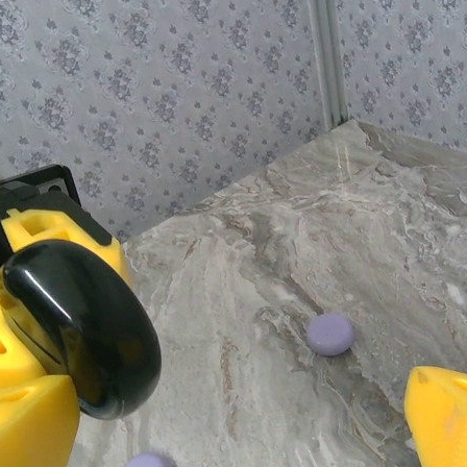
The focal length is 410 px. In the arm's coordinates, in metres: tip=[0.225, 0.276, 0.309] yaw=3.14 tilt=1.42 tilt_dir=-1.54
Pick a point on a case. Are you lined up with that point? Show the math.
Case: at (84, 324)
Going straight down, the gripper lands: below the image
Error right in the image ≈ -0.025 m
Error up in the image ≈ 0.000 m
Image right, in the arm's axes = (cos(yaw), sin(yaw)) = (cos(3.14), sin(3.14)) = (-1.000, 0.002)
Image up, in the arm's axes = (-sin(yaw), cos(yaw)) = (-0.002, -1.000)
Move = error right × image right + error up × image up = -0.025 × (-1.000, 0.002) + 0.000 × (-0.002, -1.000) = (0.025, 0.000) m
New position = tip + move = (0.225, 0.276) + (0.025, 0.000) = (0.250, 0.276) m
Length of the move = √(0.025² + 0.000²) = 0.025 m
Lined up (within 0.02 m)? 0.025 ≥ 0.02, so no
